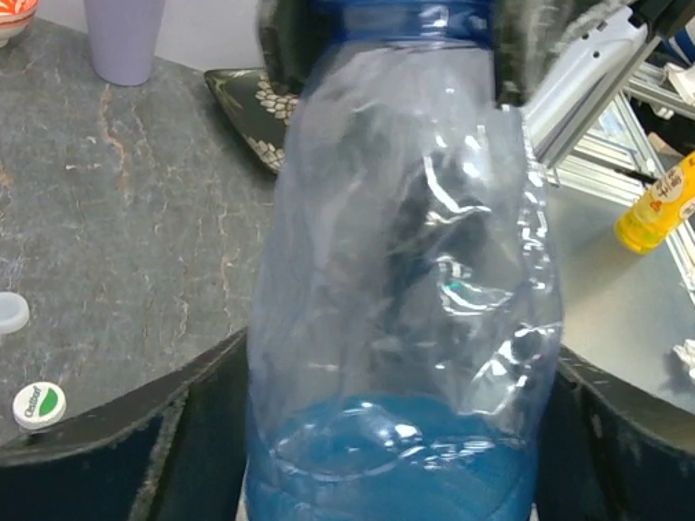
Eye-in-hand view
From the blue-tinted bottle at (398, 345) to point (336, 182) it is 27 mm.
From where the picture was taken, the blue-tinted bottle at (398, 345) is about 85 mm away.
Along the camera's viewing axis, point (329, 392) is 88 mm out.
